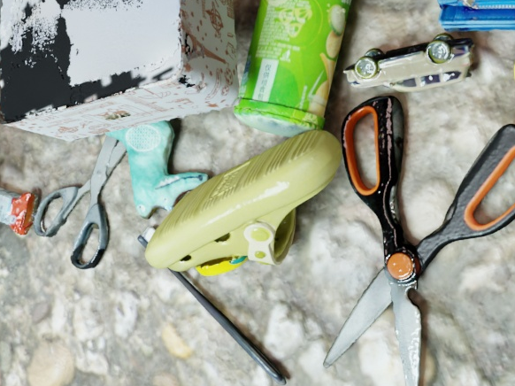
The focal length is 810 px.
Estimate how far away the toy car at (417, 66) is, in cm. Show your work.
Opposite edges: (346, 79), (474, 52)
Physical size across the line of sight ≈ 9.4 cm
Apparent size = sqrt((474 - 346)^2 + (79 - 52)^2) = 131 px
Depth = focal length * physical size / apparent size = 810 * 9.4 / 131 = 58.1 cm
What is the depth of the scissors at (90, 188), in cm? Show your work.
Opposite edges: (120, 140), (39, 235)
Physical size across the line of sight ≈ 11.6 cm
Apparent size = sqrt((120 - 39)^2 + (235 - 140)^2) = 125 px
Depth = focal length * physical size / apparent size = 810 * 11.6 / 125 = 75.2 cm
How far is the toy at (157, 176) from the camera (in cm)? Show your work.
Opposite edges: (139, 125), (171, 209)
Physical size across the line of sight ≈ 7.8 cm
Apparent size = sqrt((171 - 139)^2 + (209 - 125)^2) = 90 px
Depth = focal length * physical size / apparent size = 810 * 7.8 / 90 = 70.2 cm
